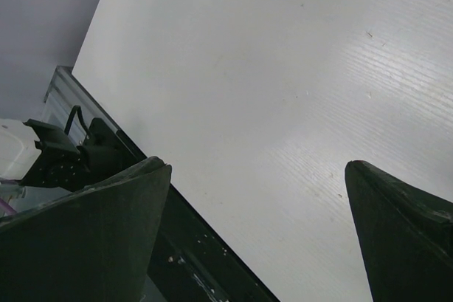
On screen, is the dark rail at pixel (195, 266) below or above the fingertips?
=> below
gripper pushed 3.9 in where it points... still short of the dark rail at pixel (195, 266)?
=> no
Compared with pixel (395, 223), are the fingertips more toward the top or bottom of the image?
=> top
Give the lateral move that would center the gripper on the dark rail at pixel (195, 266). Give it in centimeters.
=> left: 8.7 cm
